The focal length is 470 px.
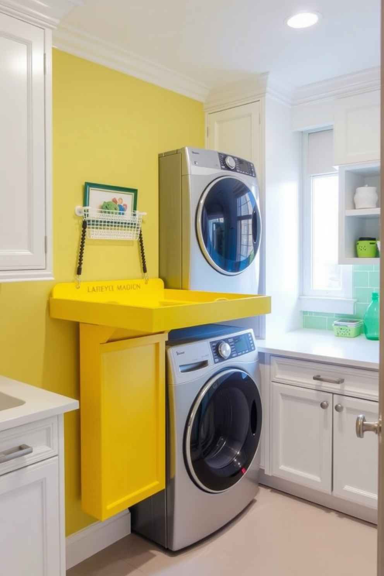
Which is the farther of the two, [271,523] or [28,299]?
[271,523]

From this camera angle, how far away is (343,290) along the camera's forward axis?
3078mm

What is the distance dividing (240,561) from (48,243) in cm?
163

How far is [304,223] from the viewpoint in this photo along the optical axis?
127 inches

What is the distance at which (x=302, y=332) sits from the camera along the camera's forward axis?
308cm

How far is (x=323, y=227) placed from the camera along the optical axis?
3.18m

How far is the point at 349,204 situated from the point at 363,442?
1335 mm

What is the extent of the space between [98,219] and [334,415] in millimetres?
1537

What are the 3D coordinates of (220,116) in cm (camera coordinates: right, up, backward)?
(18, 107, -292)

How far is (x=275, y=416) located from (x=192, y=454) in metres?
0.65

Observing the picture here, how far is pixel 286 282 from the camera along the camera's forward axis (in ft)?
10.1

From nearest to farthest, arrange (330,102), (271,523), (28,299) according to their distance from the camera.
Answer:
(28,299) < (271,523) < (330,102)

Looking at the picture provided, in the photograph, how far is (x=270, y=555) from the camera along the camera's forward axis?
2.14m

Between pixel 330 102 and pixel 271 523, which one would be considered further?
pixel 330 102

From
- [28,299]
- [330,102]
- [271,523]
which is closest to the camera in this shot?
[28,299]

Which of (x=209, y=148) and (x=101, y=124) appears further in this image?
(x=209, y=148)

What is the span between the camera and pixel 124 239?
7.84ft

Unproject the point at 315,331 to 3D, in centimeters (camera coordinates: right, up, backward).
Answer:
(82, -29, -312)

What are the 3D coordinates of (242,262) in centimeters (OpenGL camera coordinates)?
(29, 14, -266)

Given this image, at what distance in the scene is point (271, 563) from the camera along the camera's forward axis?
2090 mm

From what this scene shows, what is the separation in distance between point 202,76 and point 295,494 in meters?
2.44

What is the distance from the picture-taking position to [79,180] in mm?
2189

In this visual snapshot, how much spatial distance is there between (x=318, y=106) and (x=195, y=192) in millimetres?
1086
